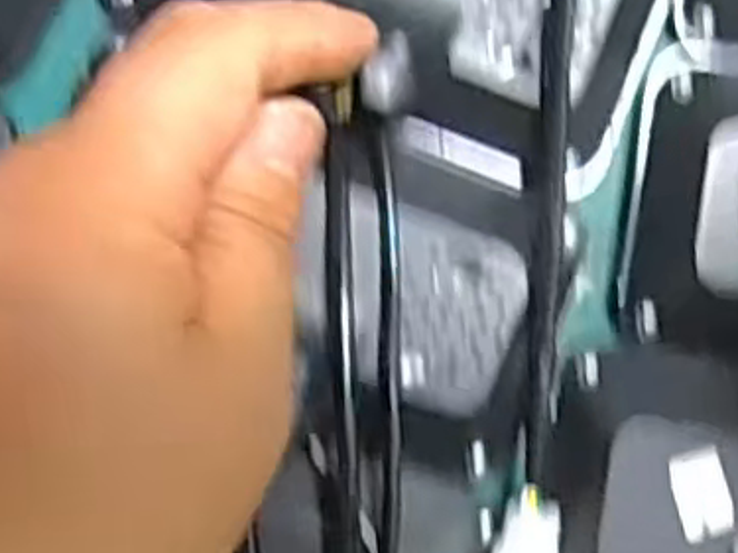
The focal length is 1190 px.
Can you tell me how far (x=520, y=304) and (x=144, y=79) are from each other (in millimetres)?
174

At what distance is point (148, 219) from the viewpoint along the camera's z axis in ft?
0.639

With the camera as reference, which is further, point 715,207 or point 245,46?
point 715,207

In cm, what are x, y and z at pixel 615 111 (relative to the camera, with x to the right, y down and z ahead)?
(7.6, -5.1, 36.3)

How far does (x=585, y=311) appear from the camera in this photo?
37.1cm

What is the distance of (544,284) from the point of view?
0.348 meters

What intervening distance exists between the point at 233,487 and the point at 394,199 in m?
0.152

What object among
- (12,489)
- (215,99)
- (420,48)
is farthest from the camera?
(420,48)

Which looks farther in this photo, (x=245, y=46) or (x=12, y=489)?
(x=245, y=46)

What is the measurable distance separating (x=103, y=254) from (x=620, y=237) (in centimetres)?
21.7

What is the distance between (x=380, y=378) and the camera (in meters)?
0.347

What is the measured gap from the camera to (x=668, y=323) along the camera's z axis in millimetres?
363

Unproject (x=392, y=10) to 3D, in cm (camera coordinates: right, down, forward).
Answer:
(0.7, -7.6, 34.2)

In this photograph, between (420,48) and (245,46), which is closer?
(245,46)

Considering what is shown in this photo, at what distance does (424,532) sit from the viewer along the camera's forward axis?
358mm

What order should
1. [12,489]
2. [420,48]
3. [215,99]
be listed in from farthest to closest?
[420,48] > [215,99] > [12,489]

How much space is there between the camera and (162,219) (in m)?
0.197

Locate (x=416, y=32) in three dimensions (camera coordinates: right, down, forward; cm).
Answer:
(1.4, -7.1, 34.3)

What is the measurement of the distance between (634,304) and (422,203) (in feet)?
0.251

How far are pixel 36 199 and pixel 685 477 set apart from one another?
0.228 metres

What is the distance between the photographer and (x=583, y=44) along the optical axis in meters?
0.343

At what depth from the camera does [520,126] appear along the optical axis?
1.140ft

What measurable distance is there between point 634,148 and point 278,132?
6.97 inches
